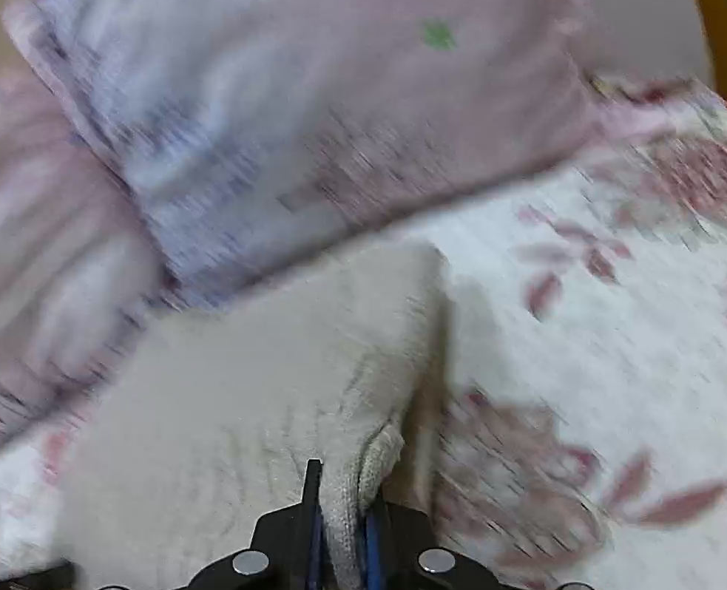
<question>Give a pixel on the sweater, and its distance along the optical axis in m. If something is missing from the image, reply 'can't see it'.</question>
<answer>[240, 411], 0.207 metres</answer>
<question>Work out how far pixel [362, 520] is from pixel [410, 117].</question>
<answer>roughly 0.288 metres</answer>
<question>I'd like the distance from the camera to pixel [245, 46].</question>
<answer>roughly 0.295 metres</answer>
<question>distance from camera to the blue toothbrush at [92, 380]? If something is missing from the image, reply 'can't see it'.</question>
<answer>can't see it</answer>
